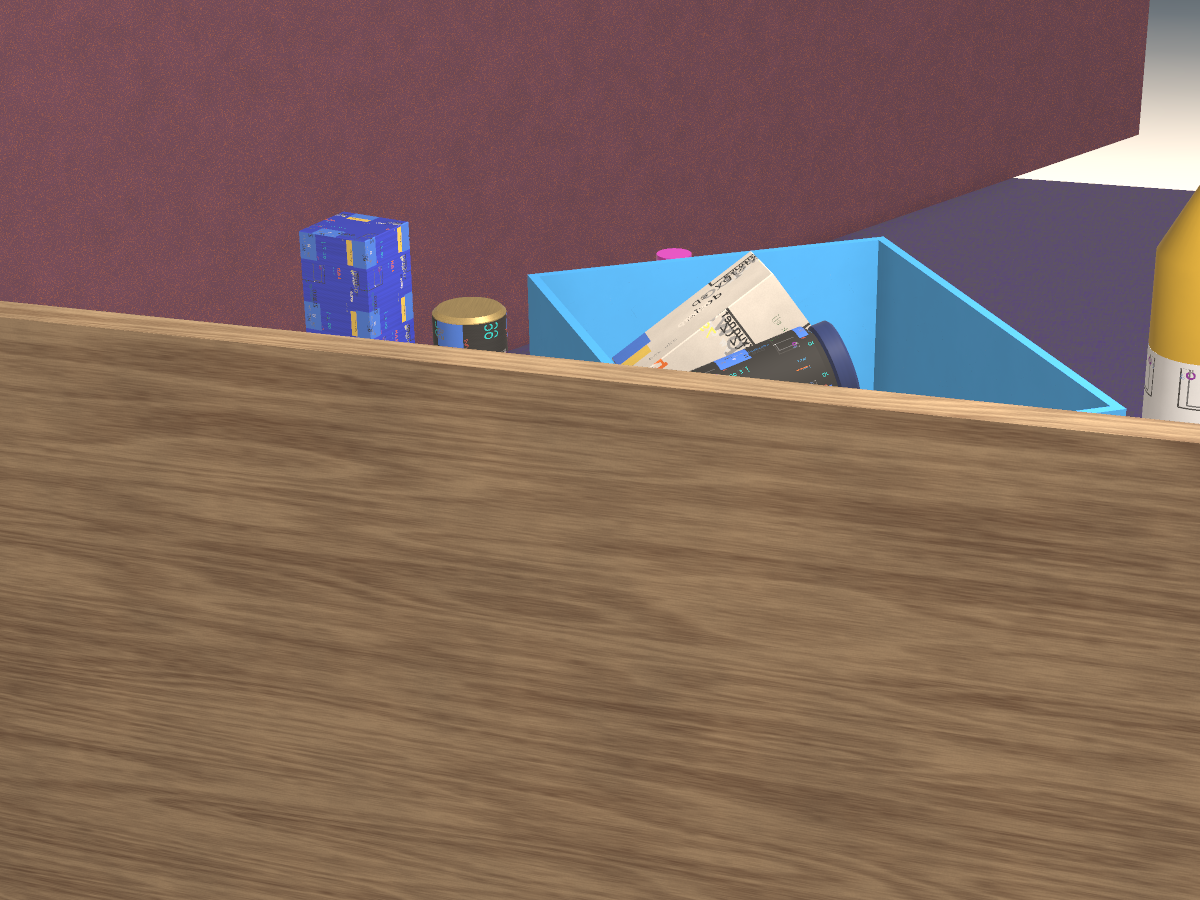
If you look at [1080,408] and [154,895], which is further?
[1080,408]

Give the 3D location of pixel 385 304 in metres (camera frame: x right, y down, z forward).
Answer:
(-0.188, -0.127, 1.901)

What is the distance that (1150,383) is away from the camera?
67.33 inches

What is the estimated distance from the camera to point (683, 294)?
5.680 ft

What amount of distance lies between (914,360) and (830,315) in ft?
0.29

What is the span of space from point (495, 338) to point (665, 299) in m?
0.23

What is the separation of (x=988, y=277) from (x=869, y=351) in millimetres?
3552

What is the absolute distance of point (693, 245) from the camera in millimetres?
5188

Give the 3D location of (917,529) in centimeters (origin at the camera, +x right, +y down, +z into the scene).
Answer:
(12.8, 3.2, 87.6)

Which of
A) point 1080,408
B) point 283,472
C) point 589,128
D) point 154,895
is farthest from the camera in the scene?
point 589,128

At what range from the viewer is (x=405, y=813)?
1016mm

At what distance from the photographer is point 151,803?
1.06 meters

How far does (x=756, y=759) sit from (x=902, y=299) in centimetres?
84.6

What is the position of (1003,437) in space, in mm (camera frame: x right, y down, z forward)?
(158, -5, 850)

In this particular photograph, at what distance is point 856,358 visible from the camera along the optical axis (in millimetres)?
1798

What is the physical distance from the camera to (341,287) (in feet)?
6.19

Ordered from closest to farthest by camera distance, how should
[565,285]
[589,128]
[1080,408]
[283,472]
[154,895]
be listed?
[283,472] → [154,895] → [1080,408] → [565,285] → [589,128]

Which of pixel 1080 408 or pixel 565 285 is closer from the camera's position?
pixel 1080 408

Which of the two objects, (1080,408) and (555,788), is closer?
(555,788)

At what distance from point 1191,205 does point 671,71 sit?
3.40 meters

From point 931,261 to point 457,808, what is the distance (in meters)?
4.51

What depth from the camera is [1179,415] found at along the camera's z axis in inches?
66.59

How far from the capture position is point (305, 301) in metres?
1.91
